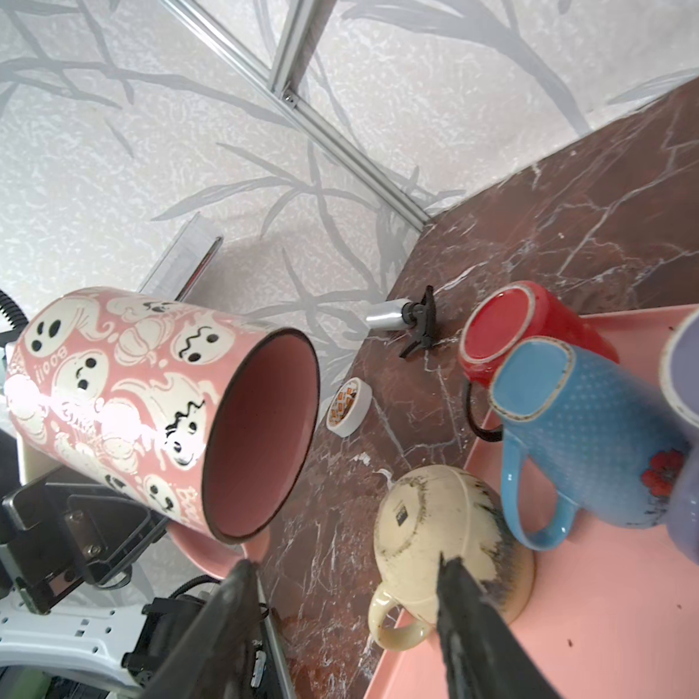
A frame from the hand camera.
Q: If a vertical line swept across the image from left to right, which would it hit last: the pink mug at (164,394) or the beige mug at (440,515)?
A: the beige mug
Q: After turning the printed photo 360 degrees, which side of the pink mug at (164,394) is the blue dotted mug at (591,423) on, left or right?
A: right
Q: Would a gripper entering from the right border of the photo reach the tray at (634,624) sooner than one entering from the left border?
A: yes
Q: Would the tray at (634,624) appear on the left or right if this photo were shown mirrored?
A: left
Q: A helper must lay a rope straight from the camera to one object. Which requires the longest rope, the beige mug at (440,515) or the pink mug at (164,394)?
A: the beige mug
Q: To avoid crossing, the arm entering from the image's left edge should take which object, the beige mug at (440,515) or the blue dotted mug at (591,423)?
A: the beige mug
